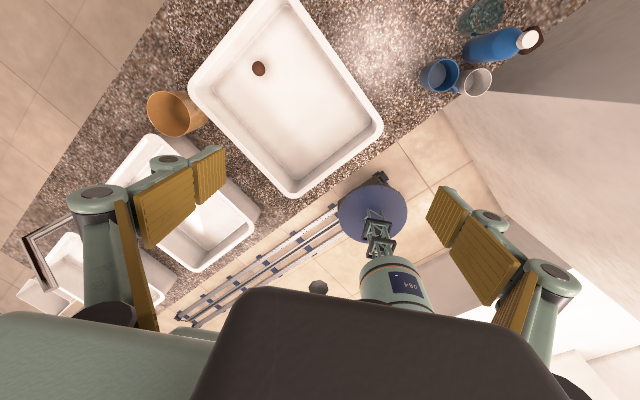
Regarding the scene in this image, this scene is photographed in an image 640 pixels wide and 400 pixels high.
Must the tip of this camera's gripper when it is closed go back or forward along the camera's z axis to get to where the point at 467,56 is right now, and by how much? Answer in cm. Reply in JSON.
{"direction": "forward", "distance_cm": 52.9}

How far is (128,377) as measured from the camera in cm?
3.3

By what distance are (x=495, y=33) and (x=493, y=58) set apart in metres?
0.056

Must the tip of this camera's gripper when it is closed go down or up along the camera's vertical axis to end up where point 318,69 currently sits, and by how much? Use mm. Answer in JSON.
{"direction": "up", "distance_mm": 417}

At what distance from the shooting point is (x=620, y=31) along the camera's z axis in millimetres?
676

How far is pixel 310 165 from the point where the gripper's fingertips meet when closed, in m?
0.755

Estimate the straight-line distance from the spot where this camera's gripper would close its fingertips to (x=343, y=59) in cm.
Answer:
73.9

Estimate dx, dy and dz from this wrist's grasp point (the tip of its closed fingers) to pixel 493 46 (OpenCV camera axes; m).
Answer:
(0.428, -0.373, 0.403)

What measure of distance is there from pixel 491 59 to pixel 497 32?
0.060 meters

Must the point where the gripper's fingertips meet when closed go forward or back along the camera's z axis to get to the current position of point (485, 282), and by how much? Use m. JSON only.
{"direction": "back", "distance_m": 0.072}

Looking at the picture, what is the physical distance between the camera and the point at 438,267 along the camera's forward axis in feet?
6.873

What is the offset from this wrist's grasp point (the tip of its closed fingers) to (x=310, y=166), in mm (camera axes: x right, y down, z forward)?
(-46, -118, 746)

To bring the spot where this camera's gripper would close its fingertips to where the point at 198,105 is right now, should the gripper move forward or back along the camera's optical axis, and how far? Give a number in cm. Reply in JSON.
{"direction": "forward", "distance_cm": 55.4}

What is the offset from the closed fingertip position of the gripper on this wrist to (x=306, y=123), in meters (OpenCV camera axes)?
(-0.057, -0.264, 0.673)

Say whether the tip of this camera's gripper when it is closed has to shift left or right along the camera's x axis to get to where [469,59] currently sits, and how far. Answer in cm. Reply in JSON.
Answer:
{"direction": "right", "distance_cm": 44.6}

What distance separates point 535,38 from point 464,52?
0.234 metres

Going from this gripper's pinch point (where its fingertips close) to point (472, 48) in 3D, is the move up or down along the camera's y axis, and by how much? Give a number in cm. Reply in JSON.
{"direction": "up", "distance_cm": 42.4}

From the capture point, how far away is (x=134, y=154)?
84.8cm

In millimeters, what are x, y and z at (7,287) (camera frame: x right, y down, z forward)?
(-3587, 1004, 2773)

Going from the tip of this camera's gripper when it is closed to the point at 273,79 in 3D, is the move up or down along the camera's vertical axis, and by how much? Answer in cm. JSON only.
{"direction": "up", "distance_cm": 39.5}
